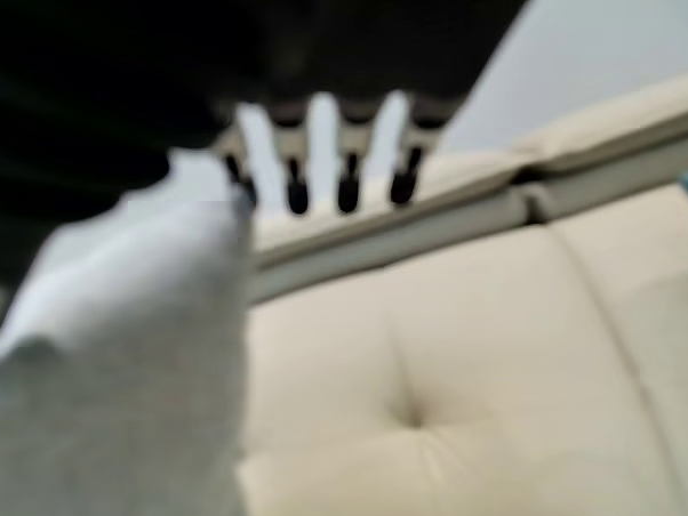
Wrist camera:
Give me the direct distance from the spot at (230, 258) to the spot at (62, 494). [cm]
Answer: My estimate is 7.9 cm.
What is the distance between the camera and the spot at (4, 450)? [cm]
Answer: I'd say 8.1 cm.
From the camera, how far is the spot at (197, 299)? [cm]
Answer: 11.7 cm.
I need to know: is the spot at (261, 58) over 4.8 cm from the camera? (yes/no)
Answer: yes
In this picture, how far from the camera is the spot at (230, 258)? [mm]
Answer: 129 mm from the camera.
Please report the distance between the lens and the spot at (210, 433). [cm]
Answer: Somewhere near 11.5 cm.
